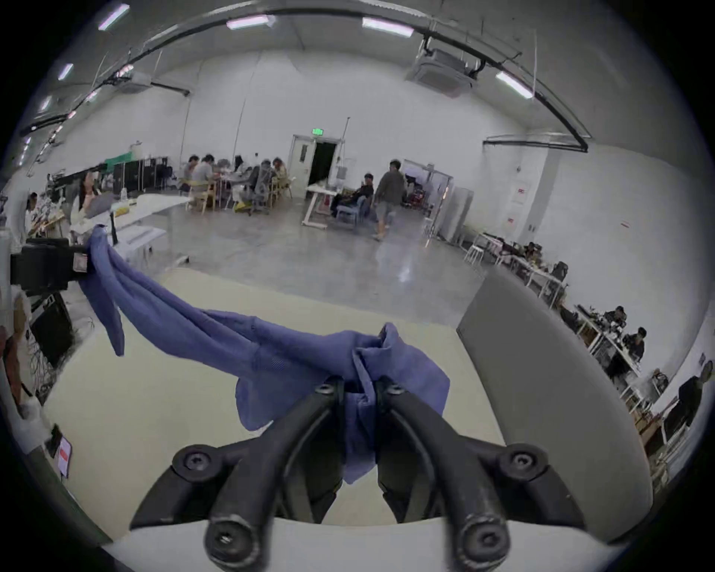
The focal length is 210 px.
> how far away is point [507, 241] from the camera in this shot
Approximately 6.19 m.
> Find the distance between point [469, 266] and the camera.
Approximately 4.75 m.
> how far away is point [482, 226] from point [248, 136]
Approximately 8.68 m.
> How big is the depth gap between point [248, 136] and point [415, 316]?
Approximately 2.76 m.
> Work out how far point [281, 262] is from the camera's viewpoint.
Approximately 2.56 m.
